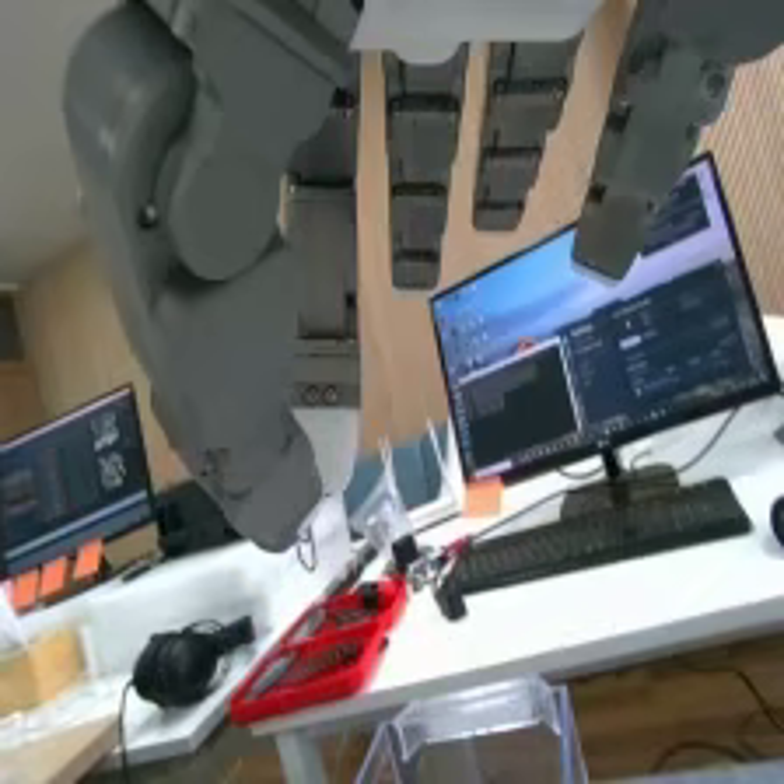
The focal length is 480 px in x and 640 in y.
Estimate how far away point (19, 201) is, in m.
3.051
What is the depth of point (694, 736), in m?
1.411
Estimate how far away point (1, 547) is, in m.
1.443
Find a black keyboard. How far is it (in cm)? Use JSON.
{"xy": [712, 509], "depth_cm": 65.5}
